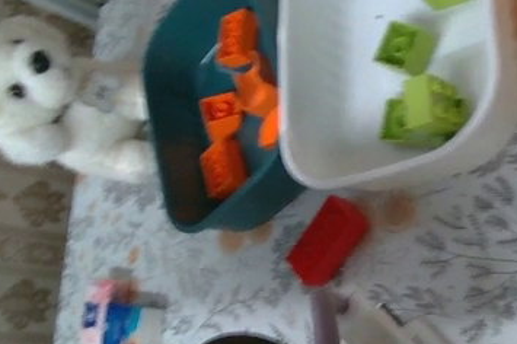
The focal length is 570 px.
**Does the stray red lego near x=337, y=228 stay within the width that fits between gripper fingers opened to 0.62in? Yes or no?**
no

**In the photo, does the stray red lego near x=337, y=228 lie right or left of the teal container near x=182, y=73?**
right

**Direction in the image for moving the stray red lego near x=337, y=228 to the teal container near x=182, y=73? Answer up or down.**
up

